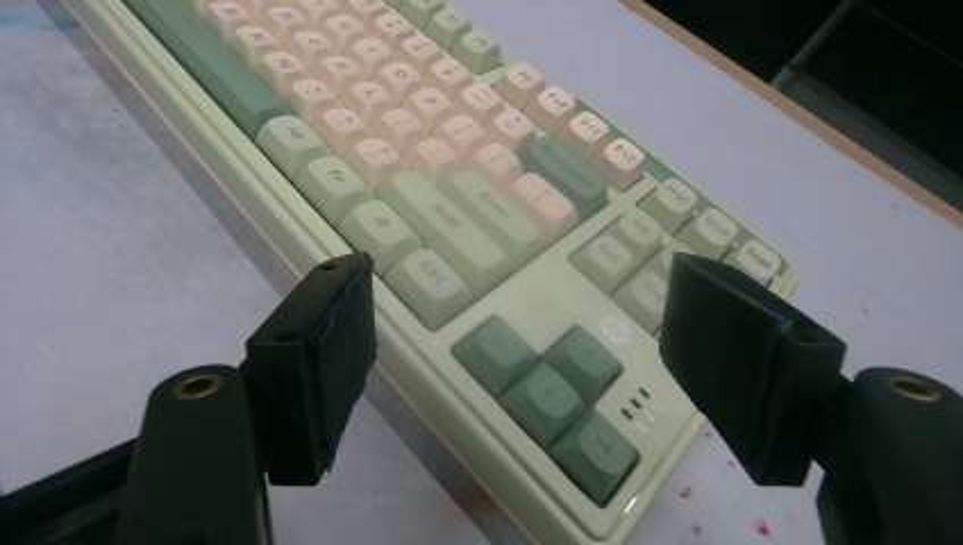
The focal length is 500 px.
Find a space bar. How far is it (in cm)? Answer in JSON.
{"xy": [241, 94], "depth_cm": 17.2}
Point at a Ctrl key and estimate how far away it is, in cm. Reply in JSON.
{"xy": [423, 278], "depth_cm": 14.5}
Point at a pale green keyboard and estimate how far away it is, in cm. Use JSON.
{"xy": [391, 144], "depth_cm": 18.1}
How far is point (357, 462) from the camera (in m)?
0.14
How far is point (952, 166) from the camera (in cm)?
124.9
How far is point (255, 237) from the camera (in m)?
0.17
